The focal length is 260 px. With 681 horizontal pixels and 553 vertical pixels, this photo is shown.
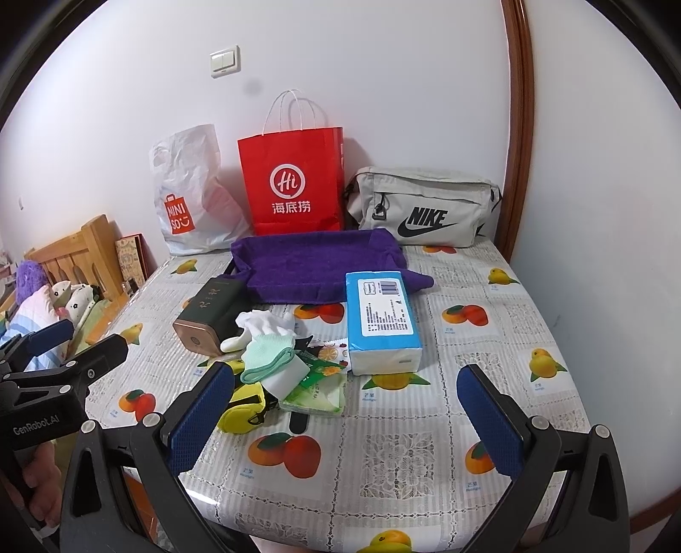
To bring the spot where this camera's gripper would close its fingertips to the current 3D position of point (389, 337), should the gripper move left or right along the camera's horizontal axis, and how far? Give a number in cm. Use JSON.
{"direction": "right", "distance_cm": 5.1}

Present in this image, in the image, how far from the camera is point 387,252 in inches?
20.36

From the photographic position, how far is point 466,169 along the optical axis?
2.069 feet

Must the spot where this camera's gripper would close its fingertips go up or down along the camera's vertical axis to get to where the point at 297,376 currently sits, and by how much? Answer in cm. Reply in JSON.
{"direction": "down", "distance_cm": 5.8}

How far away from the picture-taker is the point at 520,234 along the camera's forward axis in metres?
0.651

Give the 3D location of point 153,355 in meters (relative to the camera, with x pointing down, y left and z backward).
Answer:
(0.114, 0.329, -0.349)

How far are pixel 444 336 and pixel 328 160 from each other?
43.1cm

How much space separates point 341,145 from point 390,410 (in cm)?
58.1

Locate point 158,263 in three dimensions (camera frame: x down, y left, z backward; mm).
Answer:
(-101, 745, -849)

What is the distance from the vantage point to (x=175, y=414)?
66 millimetres

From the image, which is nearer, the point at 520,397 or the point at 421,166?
the point at 520,397

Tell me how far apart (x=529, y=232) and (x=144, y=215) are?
4.181 ft

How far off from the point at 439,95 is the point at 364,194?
1.166 ft

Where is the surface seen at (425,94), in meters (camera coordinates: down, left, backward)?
(-0.507, -0.208, -0.520)

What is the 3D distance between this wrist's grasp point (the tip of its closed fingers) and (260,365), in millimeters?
167

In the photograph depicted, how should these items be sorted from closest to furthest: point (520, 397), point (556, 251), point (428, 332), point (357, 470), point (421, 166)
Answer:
point (357, 470), point (520, 397), point (428, 332), point (556, 251), point (421, 166)

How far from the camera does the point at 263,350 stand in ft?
0.908

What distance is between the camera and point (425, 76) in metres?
0.488

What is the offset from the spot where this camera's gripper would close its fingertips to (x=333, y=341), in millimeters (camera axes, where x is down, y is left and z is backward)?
(41, 19, -254)

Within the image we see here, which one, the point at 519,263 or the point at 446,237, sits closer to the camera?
the point at 446,237

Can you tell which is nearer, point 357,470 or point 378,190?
point 357,470

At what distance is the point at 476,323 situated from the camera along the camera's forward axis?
394mm

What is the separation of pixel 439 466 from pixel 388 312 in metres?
0.206

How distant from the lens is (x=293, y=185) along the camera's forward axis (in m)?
0.564

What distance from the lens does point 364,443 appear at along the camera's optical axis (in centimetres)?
25.6

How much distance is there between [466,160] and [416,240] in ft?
0.988

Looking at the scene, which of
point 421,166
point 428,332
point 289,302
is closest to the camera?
point 428,332
